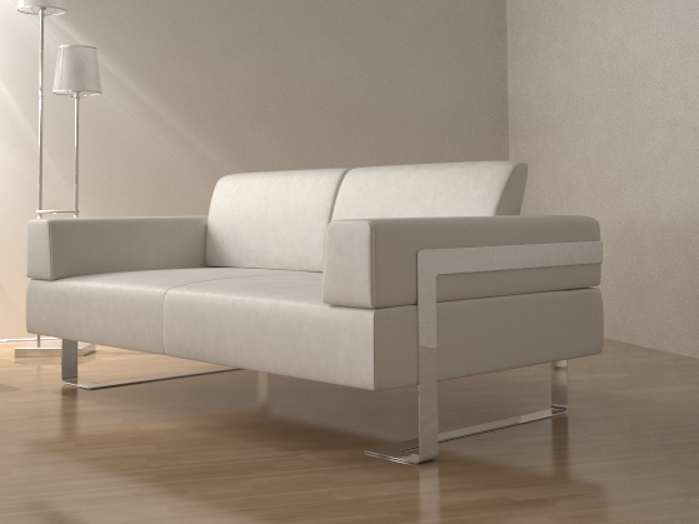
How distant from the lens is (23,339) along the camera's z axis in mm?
5253

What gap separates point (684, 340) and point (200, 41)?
8.92 ft

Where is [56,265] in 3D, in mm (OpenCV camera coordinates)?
(-975, 7, 3726)

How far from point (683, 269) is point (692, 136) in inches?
21.1

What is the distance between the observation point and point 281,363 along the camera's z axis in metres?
2.79

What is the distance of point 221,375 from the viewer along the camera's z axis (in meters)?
4.08

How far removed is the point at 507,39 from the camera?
590 centimetres

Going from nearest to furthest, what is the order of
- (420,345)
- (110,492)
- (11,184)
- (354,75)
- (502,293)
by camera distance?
(110,492) → (420,345) → (502,293) → (11,184) → (354,75)

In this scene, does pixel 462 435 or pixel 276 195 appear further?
pixel 276 195

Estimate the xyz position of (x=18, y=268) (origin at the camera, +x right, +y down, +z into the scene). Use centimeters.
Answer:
(-155, 2, 524)

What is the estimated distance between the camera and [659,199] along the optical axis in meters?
4.53

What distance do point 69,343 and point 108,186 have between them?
151 centimetres

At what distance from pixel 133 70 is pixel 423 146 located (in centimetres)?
155

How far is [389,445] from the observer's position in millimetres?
2836

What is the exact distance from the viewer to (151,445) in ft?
9.56

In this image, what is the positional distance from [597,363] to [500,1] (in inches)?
96.2

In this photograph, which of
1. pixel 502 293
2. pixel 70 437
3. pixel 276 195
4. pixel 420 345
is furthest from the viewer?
pixel 276 195

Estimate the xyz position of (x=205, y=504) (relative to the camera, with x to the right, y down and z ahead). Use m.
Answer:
(-0.29, 0.49, 2.34)

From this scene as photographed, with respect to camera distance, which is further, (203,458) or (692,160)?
(692,160)

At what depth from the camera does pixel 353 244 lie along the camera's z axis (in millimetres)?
2572

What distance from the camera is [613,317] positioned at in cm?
494

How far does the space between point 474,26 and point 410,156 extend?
2.65 ft
